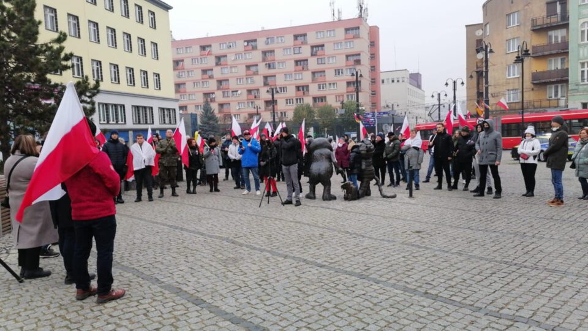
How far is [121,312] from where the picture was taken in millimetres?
4535

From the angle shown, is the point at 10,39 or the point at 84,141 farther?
the point at 10,39

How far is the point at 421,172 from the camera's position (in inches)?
768

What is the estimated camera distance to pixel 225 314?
4.43 m

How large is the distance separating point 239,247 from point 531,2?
53.2 metres

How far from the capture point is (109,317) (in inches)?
174

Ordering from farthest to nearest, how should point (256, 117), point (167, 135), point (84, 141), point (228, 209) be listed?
point (256, 117) > point (167, 135) > point (228, 209) > point (84, 141)

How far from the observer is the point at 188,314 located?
14.5 ft

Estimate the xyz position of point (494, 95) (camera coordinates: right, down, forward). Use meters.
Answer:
(23.88, -8.28, 52.94)

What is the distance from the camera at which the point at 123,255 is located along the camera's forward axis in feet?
22.1

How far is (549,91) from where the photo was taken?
1907 inches

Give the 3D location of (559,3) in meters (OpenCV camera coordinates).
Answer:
(28.17, -17.19, 47.19)

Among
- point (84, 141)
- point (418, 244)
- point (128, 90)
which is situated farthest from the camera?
point (128, 90)

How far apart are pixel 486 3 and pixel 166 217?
57.1 metres

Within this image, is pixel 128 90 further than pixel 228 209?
Yes

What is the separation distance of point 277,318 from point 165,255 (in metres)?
2.99

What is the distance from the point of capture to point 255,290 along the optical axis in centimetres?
505

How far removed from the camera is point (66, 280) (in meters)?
5.50

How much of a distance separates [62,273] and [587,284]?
647 centimetres

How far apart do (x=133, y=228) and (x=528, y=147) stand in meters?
9.14

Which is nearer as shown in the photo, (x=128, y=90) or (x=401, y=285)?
(x=401, y=285)

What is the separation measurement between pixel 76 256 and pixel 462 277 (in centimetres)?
439

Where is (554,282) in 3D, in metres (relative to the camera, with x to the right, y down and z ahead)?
(2.96, 1.33, 5.07)
